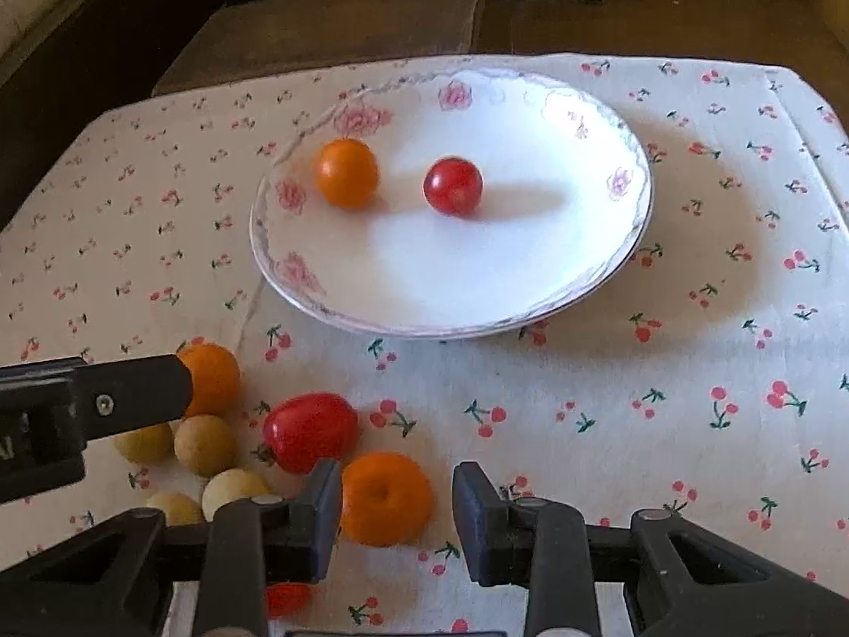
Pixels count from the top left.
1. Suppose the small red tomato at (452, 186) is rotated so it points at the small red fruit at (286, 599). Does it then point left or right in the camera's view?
left
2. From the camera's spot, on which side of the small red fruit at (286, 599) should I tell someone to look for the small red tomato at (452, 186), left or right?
right
